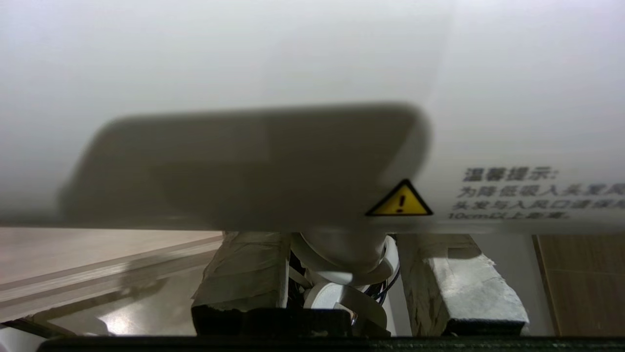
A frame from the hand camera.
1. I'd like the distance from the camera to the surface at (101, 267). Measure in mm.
587 mm
